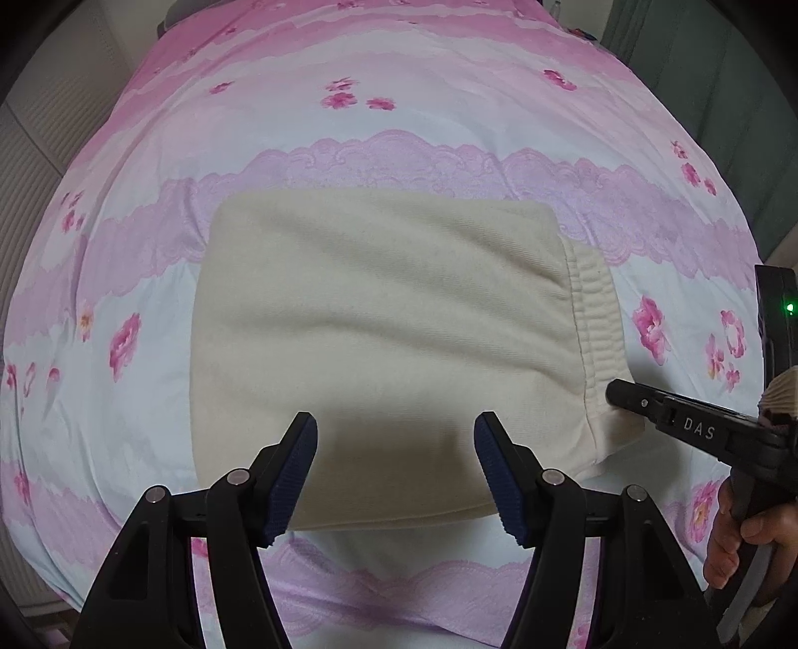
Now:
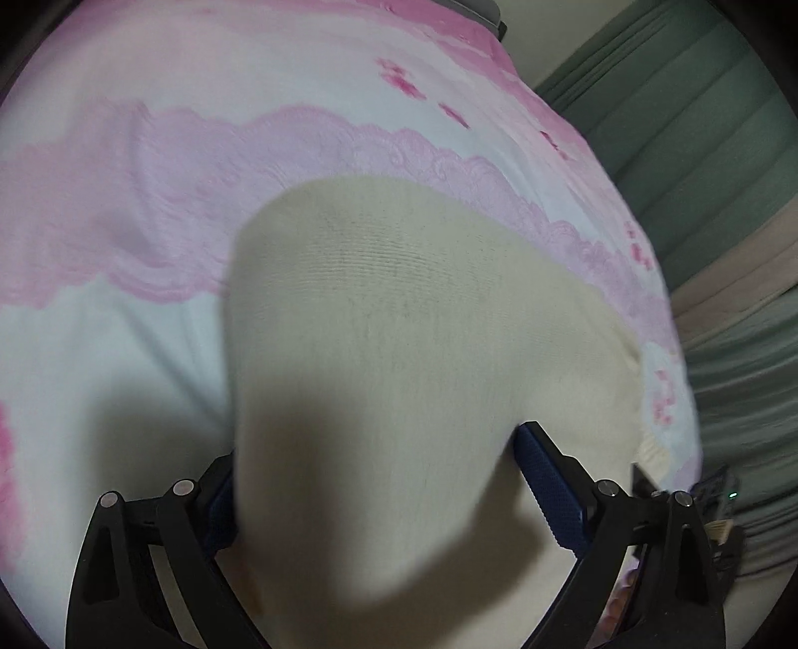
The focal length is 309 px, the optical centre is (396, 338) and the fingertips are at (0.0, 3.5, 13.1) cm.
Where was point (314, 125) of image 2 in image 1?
[268, 162]
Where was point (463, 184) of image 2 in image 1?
[360, 159]
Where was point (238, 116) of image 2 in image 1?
[237, 168]
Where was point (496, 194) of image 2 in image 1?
[399, 153]
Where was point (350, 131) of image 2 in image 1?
[285, 157]
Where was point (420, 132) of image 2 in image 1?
[331, 137]
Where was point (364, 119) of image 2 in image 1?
[294, 146]
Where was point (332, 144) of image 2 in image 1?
[276, 169]
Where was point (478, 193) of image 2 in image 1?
[375, 160]
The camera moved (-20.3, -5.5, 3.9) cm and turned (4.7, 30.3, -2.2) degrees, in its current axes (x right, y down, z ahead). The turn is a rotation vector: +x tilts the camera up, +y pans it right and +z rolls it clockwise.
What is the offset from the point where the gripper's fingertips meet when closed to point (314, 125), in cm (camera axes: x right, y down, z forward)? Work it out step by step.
Same point in image 1: (268, 162)
Lens distortion: too large to triangulate
Depth by eye: about 14.0 cm
Right of the camera: about -4.6 cm
Down from the camera: about -12.2 cm
From the fingertips = (right, down, depth) - fingertips = (-4.6, -12.2, 14.0) - (0.0, 3.5, 13.1) = (-4.6, -15.7, 0.9) cm
Is that point where the fingertips would close? no
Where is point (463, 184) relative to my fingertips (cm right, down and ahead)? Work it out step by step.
Same point in image 1: (360, 159)
Lens distortion: large, but it has little effect on this depth
Without the rotation = (360, 159) rotated by (-4.7, -30.3, 2.2) degrees = (180, 151)
Parallax in x = 180 - 463 = -283 px
Pixels from centre = 180 - 396 = -216 px
Depth = (focal length * move right - pixels from centre * move ahead) / parallax = (309 * (-20.3) - (-216) * 3.9) / (-283) = (-6272.7 - (-842.4)) / (-283) = -5430.3 / (-283) = 19.2 cm
Right of the camera: about 4.7 cm
Down from the camera: about -10.7 cm
From the fingertips = (right, down, depth) - fingertips = (4.7, -10.7, 19.2) - (0.0, 3.5, 13.1) = (4.7, -14.2, 6.1) cm
Is that point where the fingertips would close? no
